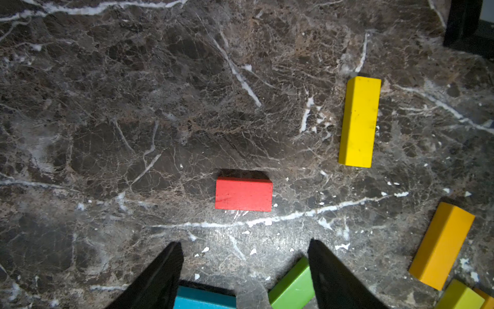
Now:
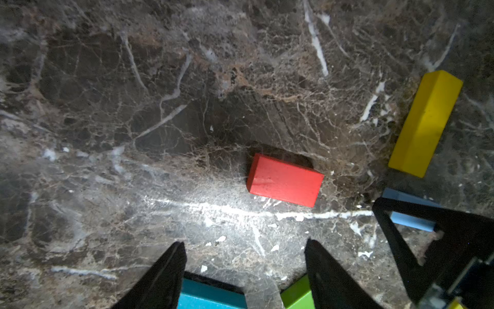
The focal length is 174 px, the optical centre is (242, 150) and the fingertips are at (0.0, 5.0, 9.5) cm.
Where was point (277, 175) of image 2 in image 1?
[233, 190]
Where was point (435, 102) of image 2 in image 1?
[359, 102]
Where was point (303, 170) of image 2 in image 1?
[253, 182]
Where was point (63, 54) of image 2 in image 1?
[82, 142]
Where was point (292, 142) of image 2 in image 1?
[245, 162]
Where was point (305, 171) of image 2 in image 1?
[256, 183]
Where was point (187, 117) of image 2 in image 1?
[162, 162]
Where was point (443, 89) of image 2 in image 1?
[364, 90]
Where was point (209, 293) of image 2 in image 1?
[202, 296]
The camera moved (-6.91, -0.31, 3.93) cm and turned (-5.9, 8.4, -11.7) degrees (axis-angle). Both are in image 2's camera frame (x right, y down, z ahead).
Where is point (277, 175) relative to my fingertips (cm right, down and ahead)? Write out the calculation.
In image 1: (233, 190)
Lens distortion: small
Corrected for the turn = (233, 190) rotated by (5.9, -8.4, 11.7) degrees = (201, 167)
Disparity in x = 201 - 277 = -76 px
Pixels from centre = 201 - 242 = -41 px
Depth = (focal length * move right - pixels from centre * move ahead) / disparity = (174 * (-6.91) - (-41) * 3.93) / (-76) = (-1202.34 - (-161.13)) / (-76) = -1041.21 / (-76) = 13.7 cm
Right of the camera ~ 2.7 cm
Down from the camera ~ 1.8 cm
Offset = (right, down, depth) - fingertips = (2.7, 1.8, 13.7) - (0.0, 5.0, 9.5) = (2.7, -3.2, 4.2) cm
Between the fingers? no
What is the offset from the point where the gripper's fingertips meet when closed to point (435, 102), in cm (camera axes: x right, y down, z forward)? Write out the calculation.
In image 1: (359, 102)
Lens distortion: small
Corrected for the turn = (359, 102) rotated by (5.9, -8.4, 11.7) degrees = (336, 108)
Disparity in x = 336 - 435 = -99 px
Pixels from centre = 336 - 242 = 94 px
Depth = (focal length * move right - pixels from centre * move ahead) / disparity = (174 * (-6.91) - 94 * 3.93) / (-99) = (-1202.34 - 369.42) / (-99) = -1571.76 / (-99) = 15.9 cm
Right of the camera ~ 17.8 cm
Down from the camera ~ -4.1 cm
Offset = (right, down, depth) - fingertips = (17.8, -4.1, 15.9) - (0.0, 5.0, 9.5) = (17.8, -9.1, 6.4) cm
Between the fingers? no
